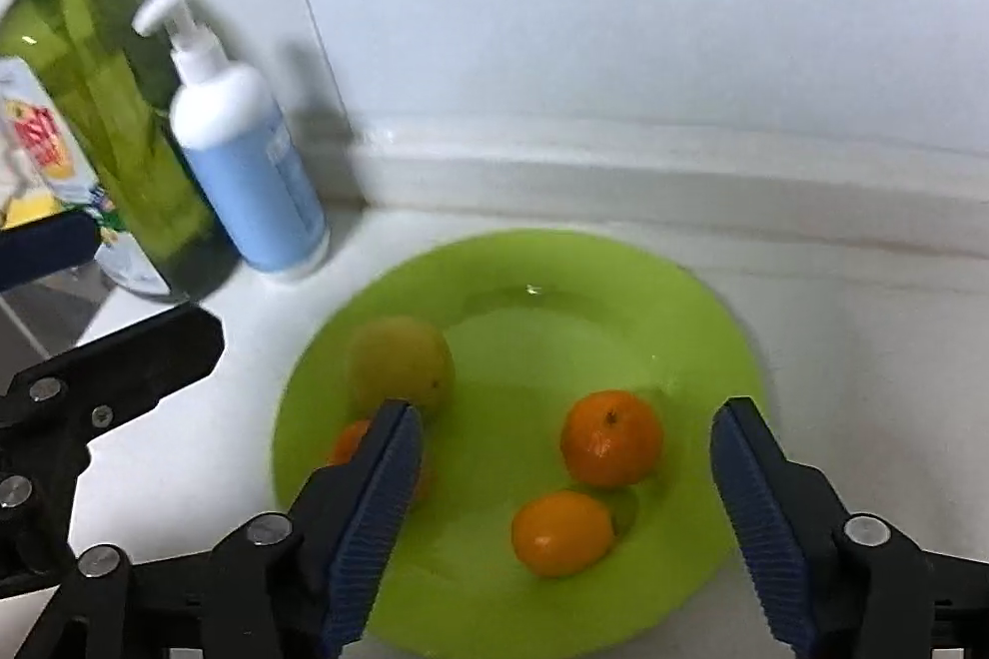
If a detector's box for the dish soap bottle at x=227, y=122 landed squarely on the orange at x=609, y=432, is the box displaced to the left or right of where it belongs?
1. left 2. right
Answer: 2. right
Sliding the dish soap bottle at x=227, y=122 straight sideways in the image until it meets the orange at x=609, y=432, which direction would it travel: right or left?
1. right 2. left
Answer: 1. right
